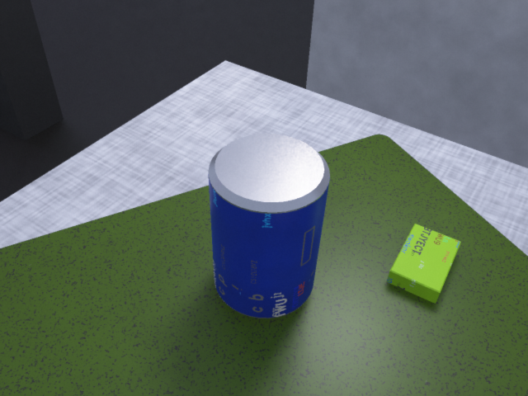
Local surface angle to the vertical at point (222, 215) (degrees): 0
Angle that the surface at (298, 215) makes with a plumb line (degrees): 0
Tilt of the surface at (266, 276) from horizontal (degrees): 90
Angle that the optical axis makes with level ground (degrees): 42
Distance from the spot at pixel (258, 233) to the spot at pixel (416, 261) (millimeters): 148
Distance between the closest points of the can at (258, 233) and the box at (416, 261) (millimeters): 55
